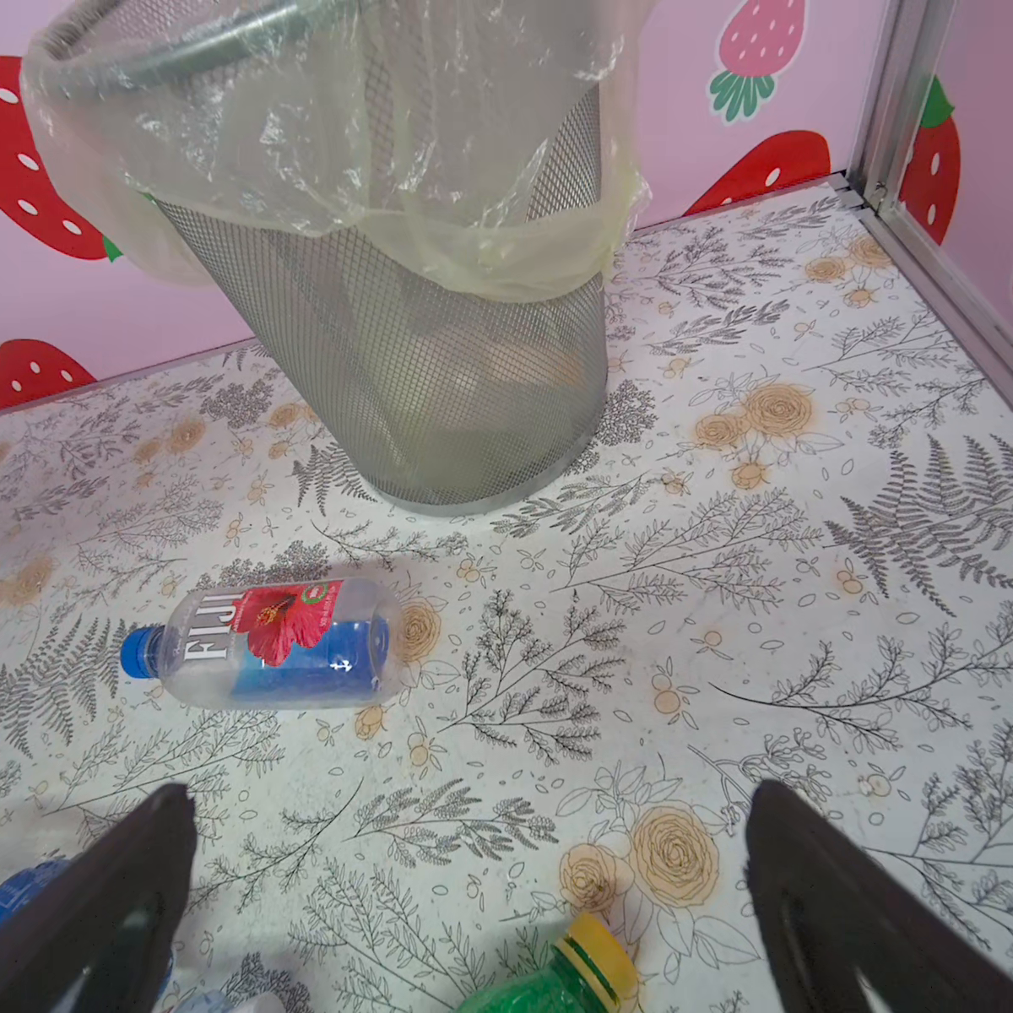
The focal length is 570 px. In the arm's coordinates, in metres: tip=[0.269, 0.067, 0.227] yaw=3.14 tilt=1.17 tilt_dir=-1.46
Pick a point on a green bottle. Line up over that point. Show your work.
Green bottle: at (584, 979)
Spot straight below the gripper: (592, 929)
Offset right in the picture ≈ -0.005 m
Offset up in the picture ≈ -0.016 m
Picture right, in the arm's axes = (cos(yaw), sin(yaw)) = (cos(3.14), sin(3.14)) = (-1.000, 0.002)
Picture up, in the arm's axes = (-sin(yaw), cos(yaw)) = (-0.002, -1.000)
Move = offset right * picture right + offset up * picture up = -0.005 * (-1.000, 0.002) + (-0.016) * (-0.002, -1.000) = (0.005, 0.016) m
New position = tip + move = (0.269, 0.067) + (0.005, 0.016) = (0.274, 0.083) m
Distance to move = sqrt(0.005^2 + 0.016^2) = 0.017 m
Lined up before moving (within 0.02 m)? 0.017 < 0.02, so yes
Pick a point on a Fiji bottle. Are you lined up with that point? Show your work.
Fiji bottle: at (291, 645)
Spot straight below the gripper: (592, 929)
Offset right in the picture ≈ -0.143 m
Offset up in the picture ≈ 0.116 m
Picture right, in the arm's axes = (cos(yaw), sin(yaw)) = (cos(3.14), sin(3.14)) = (-1.000, 0.002)
Picture up, in the arm's axes = (-sin(yaw), cos(yaw)) = (-0.002, -1.000)
Move = offset right * picture right + offset up * picture up = -0.143 * (-1.000, 0.002) + 0.116 * (-0.002, -1.000) = (0.143, -0.116) m
New position = tip + move = (0.269, 0.067) + (0.143, -0.116) = (0.412, -0.049) m
Distance to move = sqrt(0.143^2 + (-0.116)^2) = 0.184 m
Lined up (within 0.02 m)? 0.184 >= 0.02, so no
